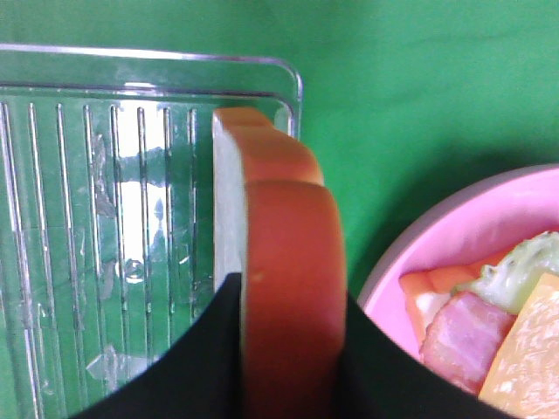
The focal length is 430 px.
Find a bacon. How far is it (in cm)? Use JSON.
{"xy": [468, 329], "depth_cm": 20.8}
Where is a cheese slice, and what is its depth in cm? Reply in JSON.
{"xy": [521, 386], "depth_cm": 21.5}
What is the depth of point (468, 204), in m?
0.191
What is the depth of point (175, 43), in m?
0.185
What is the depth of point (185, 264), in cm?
21.1
